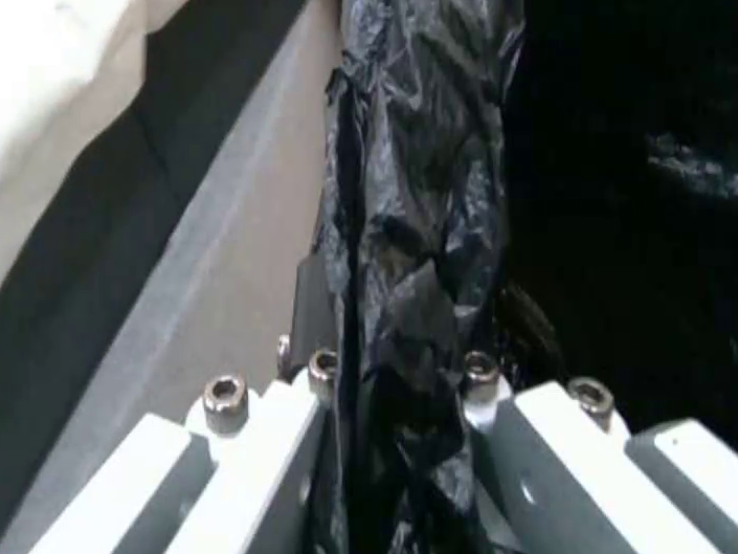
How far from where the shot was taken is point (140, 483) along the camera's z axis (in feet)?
0.251

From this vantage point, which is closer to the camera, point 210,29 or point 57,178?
point 57,178

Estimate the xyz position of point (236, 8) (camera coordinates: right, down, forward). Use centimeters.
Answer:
(-13.5, -20.3, 50.0)

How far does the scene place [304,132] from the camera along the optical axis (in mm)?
621

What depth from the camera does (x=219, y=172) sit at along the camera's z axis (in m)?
0.474

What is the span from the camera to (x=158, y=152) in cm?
40.1

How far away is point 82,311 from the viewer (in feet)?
1.099

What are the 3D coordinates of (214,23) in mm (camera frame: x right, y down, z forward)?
(-146, -179, 466)

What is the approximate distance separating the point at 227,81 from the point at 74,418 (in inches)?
10.81

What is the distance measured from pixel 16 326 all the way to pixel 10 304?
1.1 cm

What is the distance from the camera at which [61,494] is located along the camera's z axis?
0.312 metres

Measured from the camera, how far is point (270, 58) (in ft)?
1.890

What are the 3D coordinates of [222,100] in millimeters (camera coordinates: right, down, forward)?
(-143, -129, 484)

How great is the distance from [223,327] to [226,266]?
0.040 m

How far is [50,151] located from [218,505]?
0.909ft

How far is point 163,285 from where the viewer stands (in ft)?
1.313

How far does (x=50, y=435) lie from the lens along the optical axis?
0.317m

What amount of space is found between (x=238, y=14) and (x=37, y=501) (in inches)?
14.59

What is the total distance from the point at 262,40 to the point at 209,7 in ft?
0.326

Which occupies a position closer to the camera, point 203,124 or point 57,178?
point 57,178
